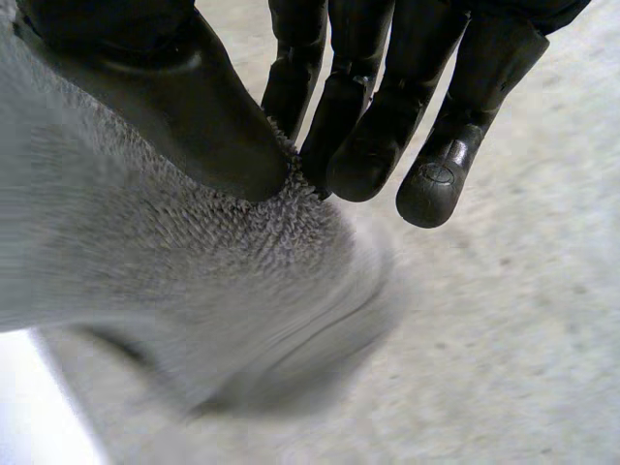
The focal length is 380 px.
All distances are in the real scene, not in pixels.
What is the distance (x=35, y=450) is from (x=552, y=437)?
2.019 ft

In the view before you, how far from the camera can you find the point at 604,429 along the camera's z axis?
48.3 cm

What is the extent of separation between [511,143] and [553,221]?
131 mm

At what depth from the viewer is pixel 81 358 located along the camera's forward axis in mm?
528

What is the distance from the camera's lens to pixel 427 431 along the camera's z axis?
0.493m

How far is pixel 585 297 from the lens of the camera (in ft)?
1.711

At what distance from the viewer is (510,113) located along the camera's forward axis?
0.588 meters

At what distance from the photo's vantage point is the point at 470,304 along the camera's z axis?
526mm

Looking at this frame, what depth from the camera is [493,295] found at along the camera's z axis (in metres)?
0.527

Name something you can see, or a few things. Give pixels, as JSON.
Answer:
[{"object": "towel", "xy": [146, 261]}]

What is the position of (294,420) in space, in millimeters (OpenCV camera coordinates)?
(-17, 253, 502)

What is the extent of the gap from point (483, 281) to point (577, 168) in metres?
0.229

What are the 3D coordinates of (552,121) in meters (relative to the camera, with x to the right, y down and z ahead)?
(0.379, -0.166, 0.583)

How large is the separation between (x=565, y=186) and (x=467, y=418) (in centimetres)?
36.0

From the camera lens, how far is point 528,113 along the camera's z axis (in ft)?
1.931
